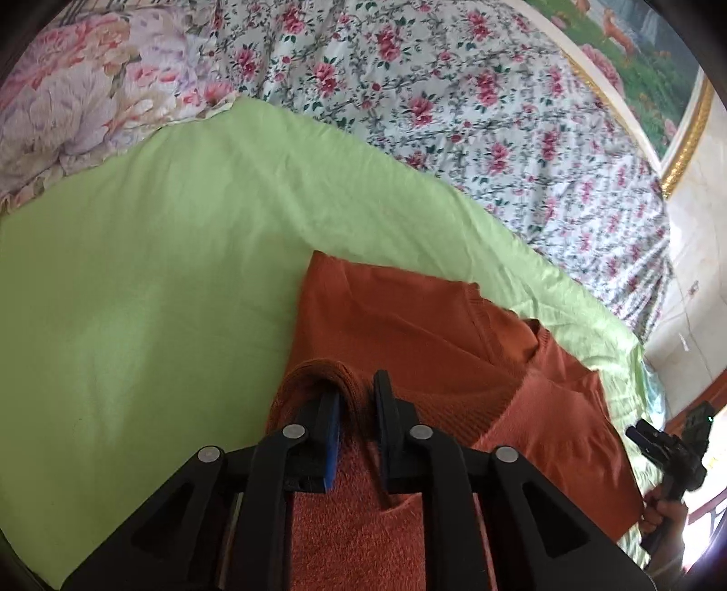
In terms of distance to the camera, between the surface at (x=586, y=313) and the surface at (x=335, y=92) the larger belongs to the surface at (x=586, y=313).
The camera sees the surface at (x=301, y=328) at a depth of 17.9 centimetres.
The z-distance from the camera to the surface at (x=356, y=127) is 34.6 centimetres.
Of the surface at (x=445, y=152) and the surface at (x=433, y=246), the lower depth value goes to the surface at (x=433, y=246).
Looking through the camera, the surface at (x=296, y=299) is about 20.1 centimetres away.
